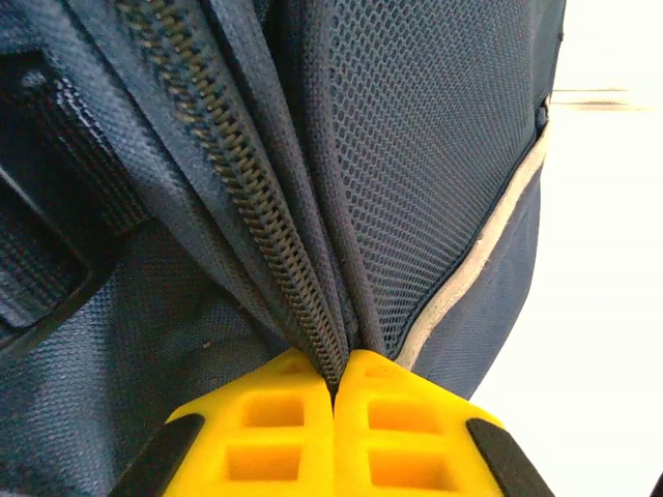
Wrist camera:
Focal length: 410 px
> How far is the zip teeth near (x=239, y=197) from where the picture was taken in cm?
6.3
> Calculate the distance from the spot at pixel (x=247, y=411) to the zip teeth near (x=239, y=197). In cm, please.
3.6
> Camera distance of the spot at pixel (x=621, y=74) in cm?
55.2
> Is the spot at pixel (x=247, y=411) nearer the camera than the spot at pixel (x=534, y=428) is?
Yes.
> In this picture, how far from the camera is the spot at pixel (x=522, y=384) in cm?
54.4
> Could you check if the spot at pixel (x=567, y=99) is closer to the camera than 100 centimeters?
Yes.
